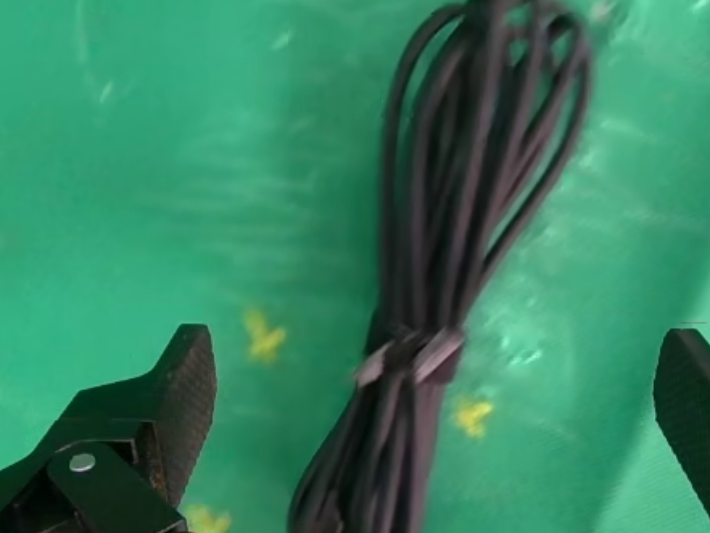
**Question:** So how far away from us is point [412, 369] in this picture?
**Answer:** 6.9 inches

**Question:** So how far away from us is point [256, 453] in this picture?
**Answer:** 8.1 inches

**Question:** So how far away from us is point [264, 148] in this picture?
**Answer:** 7.6 inches

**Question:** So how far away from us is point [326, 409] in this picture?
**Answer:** 8.0 inches

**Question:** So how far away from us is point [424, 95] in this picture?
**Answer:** 6.9 inches

